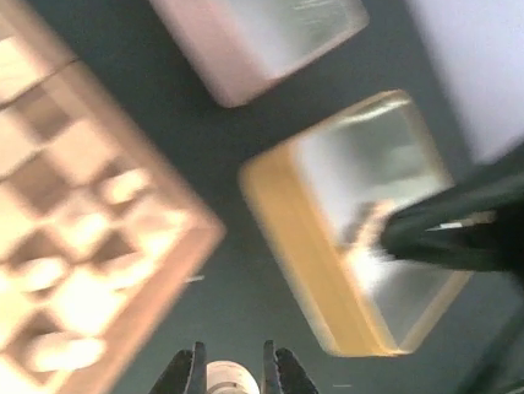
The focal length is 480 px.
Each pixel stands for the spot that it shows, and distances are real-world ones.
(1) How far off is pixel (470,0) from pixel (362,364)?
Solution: 530 millimeters.
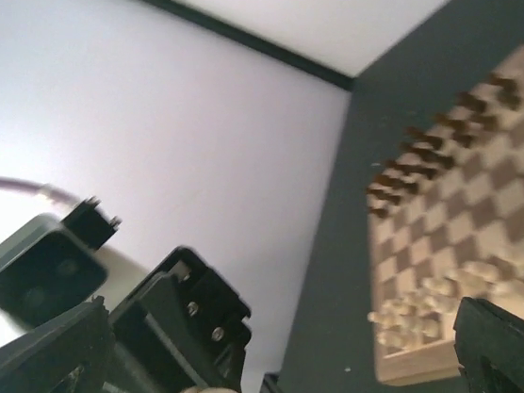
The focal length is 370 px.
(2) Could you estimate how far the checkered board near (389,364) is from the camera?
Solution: 415 millimeters.
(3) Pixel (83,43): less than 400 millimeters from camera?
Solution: No.
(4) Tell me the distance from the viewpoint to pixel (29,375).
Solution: 66 millimeters.
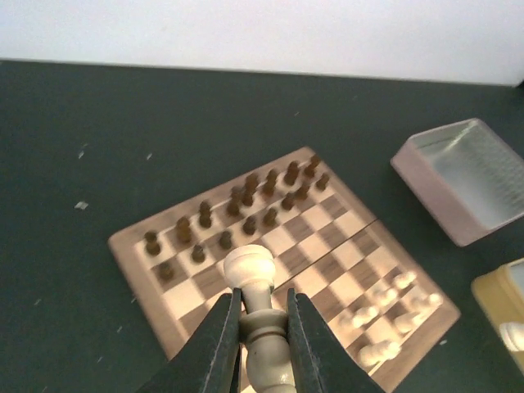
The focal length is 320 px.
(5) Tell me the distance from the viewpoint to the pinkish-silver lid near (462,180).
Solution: 524 millimeters.
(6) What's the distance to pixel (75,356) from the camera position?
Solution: 296 millimeters.
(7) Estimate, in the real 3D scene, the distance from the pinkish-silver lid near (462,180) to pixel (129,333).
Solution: 532 millimeters.
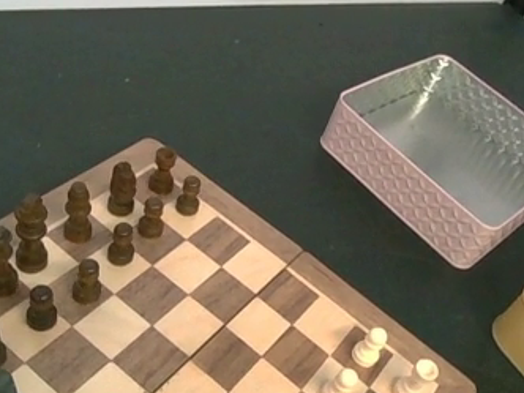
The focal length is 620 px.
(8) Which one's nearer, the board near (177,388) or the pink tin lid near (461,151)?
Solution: The board.
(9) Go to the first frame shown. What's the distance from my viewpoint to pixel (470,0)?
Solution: 680 millimeters.
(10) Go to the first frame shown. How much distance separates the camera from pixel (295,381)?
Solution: 75 millimeters.
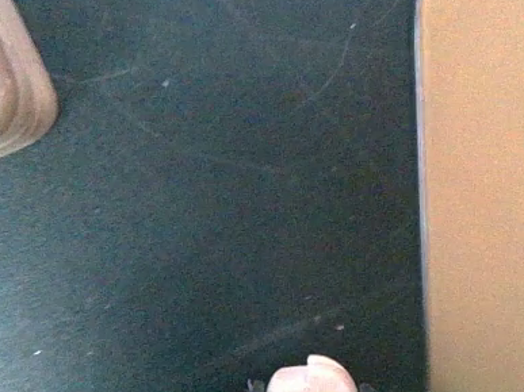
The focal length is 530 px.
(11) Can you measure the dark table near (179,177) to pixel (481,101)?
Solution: 48 millimeters.
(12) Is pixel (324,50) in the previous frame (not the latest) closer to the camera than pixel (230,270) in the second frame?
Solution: Yes.
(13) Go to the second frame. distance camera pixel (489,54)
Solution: 449 millimeters.
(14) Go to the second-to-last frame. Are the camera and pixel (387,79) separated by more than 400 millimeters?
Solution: Yes.
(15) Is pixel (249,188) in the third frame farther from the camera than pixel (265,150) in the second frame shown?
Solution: No.
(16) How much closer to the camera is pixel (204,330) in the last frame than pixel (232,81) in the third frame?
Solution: 467 millimeters.
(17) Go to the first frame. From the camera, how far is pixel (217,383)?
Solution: 99 millimeters.
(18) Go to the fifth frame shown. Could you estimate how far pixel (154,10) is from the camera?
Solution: 85 millimeters.
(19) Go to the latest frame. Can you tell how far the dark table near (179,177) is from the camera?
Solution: 88 millimeters.
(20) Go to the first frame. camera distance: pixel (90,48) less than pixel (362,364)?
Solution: Yes.
